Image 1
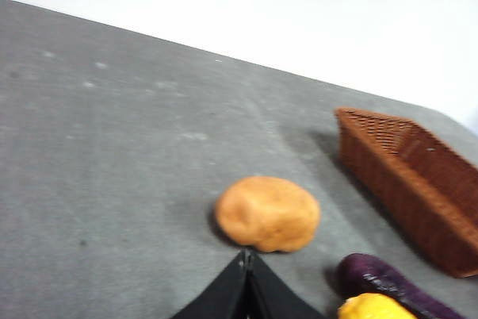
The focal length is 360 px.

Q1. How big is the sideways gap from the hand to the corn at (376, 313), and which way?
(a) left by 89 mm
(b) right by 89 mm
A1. b

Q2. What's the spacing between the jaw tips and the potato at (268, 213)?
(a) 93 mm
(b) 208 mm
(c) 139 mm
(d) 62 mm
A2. c

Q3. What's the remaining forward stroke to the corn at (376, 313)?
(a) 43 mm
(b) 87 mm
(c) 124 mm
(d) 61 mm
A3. b

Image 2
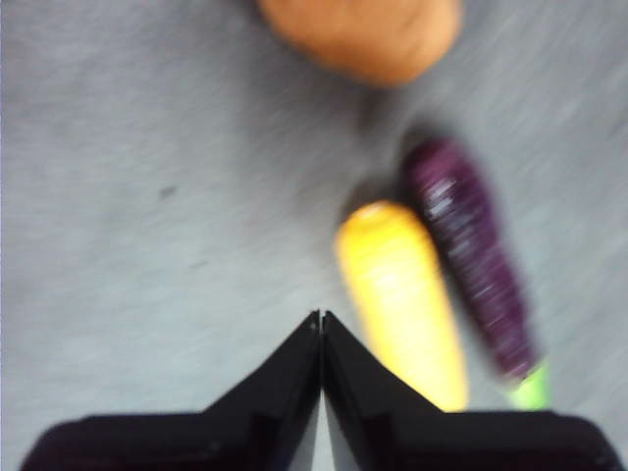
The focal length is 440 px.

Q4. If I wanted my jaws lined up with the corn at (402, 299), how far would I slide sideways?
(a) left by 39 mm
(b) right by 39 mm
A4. b

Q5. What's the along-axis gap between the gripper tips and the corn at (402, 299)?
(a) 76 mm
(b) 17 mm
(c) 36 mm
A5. a

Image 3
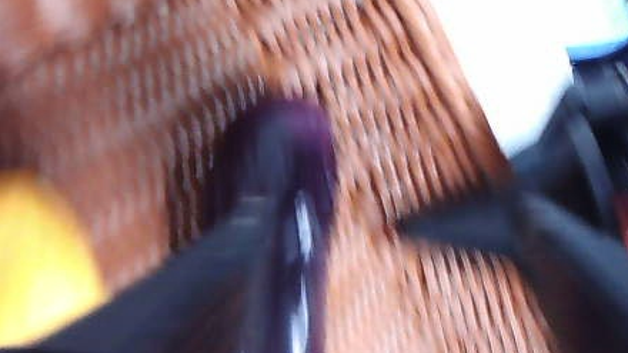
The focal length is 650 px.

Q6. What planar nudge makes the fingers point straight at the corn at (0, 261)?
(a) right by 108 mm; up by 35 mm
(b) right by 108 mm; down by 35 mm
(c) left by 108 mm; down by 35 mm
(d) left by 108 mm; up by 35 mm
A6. c

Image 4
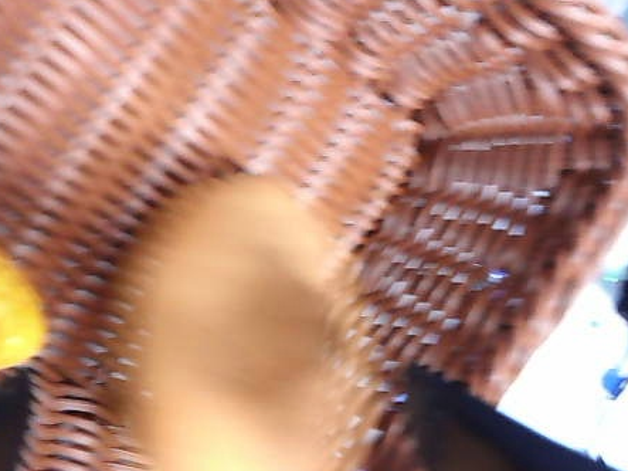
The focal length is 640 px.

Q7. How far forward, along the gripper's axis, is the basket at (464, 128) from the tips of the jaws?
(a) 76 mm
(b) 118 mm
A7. b

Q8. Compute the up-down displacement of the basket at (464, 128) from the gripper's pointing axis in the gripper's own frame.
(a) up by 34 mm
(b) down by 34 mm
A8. a

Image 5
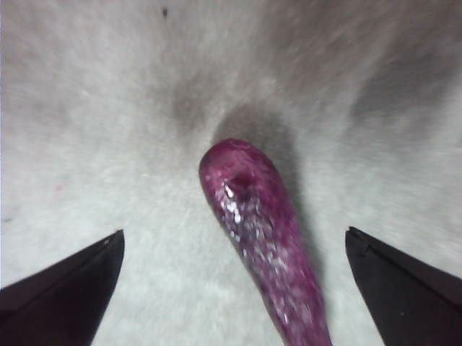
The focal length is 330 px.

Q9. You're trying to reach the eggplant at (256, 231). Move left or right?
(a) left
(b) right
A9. b

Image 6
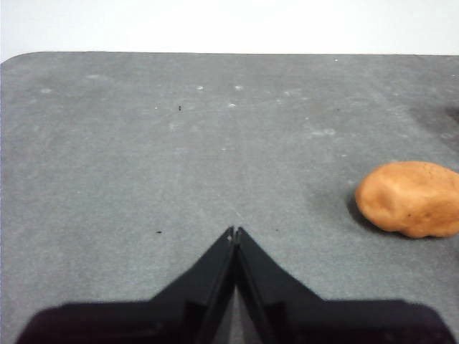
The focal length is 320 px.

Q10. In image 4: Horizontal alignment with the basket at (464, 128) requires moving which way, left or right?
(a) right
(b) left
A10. a

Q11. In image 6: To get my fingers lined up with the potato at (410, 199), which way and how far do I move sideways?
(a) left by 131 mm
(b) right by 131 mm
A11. b

